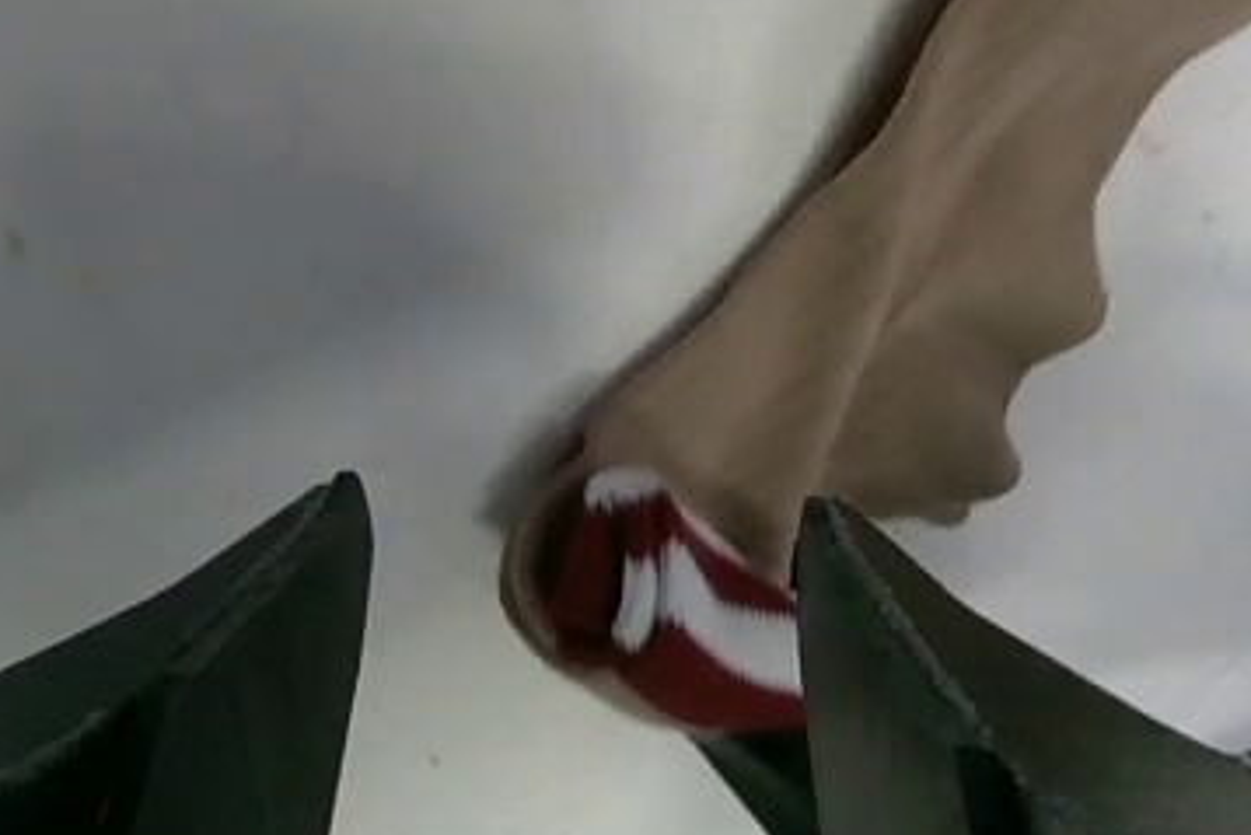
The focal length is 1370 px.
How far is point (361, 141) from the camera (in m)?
0.17
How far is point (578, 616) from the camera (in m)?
0.20
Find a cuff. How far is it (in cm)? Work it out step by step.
Pixel: (693, 613)
Edges: (641, 706), (722, 544)
Apparent span = sqrt((722 - 641)^2 + (706 - 544)^2) = 181 px
Physical span ≈ 2.8 cm
Distance from the camera = focal length * physical span / apparent span = 1370 * 2.8 / 181 = 21.2 cm
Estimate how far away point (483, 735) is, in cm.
24.3
